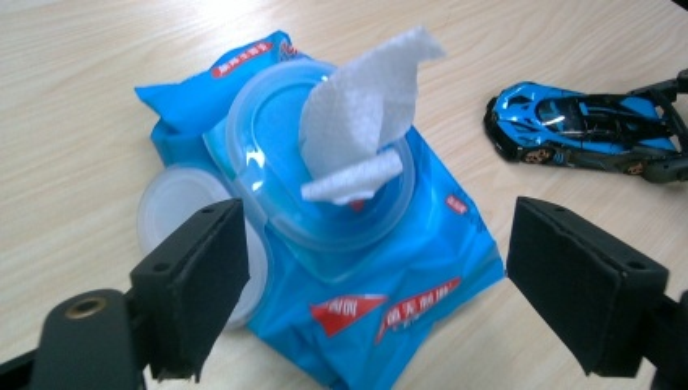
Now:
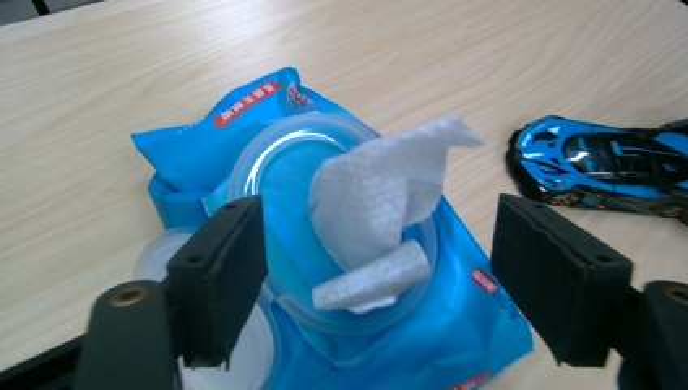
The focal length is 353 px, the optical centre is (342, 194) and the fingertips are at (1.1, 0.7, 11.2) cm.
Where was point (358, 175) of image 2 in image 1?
[340, 90]
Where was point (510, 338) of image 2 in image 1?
[478, 247]
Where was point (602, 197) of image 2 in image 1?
[571, 153]
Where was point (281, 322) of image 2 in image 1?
[274, 245]
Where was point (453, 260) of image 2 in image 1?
[429, 190]
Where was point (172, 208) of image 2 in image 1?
[174, 147]
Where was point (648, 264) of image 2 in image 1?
[611, 215]
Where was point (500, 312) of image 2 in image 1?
[470, 227]
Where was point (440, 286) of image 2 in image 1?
[418, 210]
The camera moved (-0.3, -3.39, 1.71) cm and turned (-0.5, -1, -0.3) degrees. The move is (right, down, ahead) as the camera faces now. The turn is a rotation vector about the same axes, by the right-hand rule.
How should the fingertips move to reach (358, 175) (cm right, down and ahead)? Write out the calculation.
Match in image 1: (340, 90)
Lens distortion: small
Corrected for the turn = (340, 90) rotated by (0.5, 1, 0.3) degrees = (347, 87)
Disparity in y = 87 - 175 = -88 px
Pixels from centre = 87 - 194 = -107 px
Depth = (focal length * move down - pixels from centre * move ahead) / disparity = (353 * (-3.39) - (-107) * 1.71) / (-88) = (-1196.67 - (-182.97)) / (-88) = -1013.7 / (-88) = 11.5 cm
Right of the camera = (x - centre x) * depth / focal length = (358 - 342) * 11.5 / 353 = 0.5 cm
Down from the camera = (y - centre y) * depth / focal length = (175 - 194) * 11.5 / 353 = -0.6 cm
Offset = (right, down, depth) - fingertips = (0.5, -0.6, 11.5) - (1.1, 0.7, 11.2) = (-0.6, -1.3, 0.3) cm
Between the fingers? maybe
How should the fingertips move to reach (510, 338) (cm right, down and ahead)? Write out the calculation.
Match in image 1: (478, 247)
Lens distortion: small
Corrected for the turn = (478, 247) rotated by (0.5, 1, 0.3) degrees = (485, 245)
Disparity in y = 245 - 338 = -93 px
Pixels from centre = 245 - 194 = 51 px
Depth = (focal length * move down - pixels from centre * move ahead) / disparity = (353 * (-3.39) - 51 * 1.71) / (-93) = (-1196.67 - 87.21) / (-93) = -1283.88 / (-93) = 13.8 cm
Right of the camera ~ 6.7 cm
Down from the camera ~ 5.8 cm
Offset = (right, down, depth) - fingertips = (6.7, 5.8, 13.8) - (1.1, 0.7, 11.2) = (5.6, 5.1, 2.6) cm
Between the fingers? no
